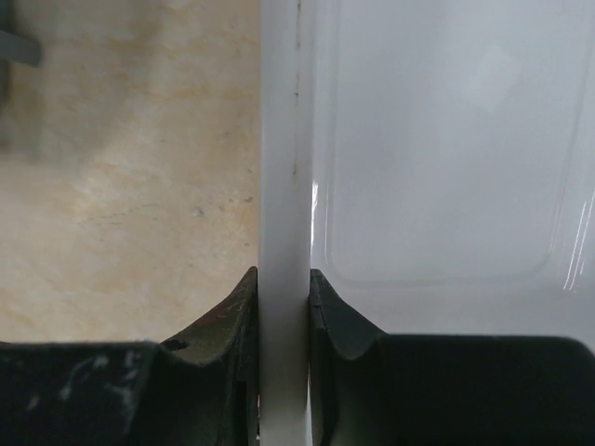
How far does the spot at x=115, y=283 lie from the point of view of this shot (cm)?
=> About 30.9cm
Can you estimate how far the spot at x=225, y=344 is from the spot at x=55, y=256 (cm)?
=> About 29.6cm
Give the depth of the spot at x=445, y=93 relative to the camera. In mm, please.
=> About 269mm
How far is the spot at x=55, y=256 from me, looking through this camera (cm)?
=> About 30.2cm
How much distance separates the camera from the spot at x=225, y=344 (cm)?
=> About 7.3cm
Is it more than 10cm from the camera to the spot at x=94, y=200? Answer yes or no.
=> Yes
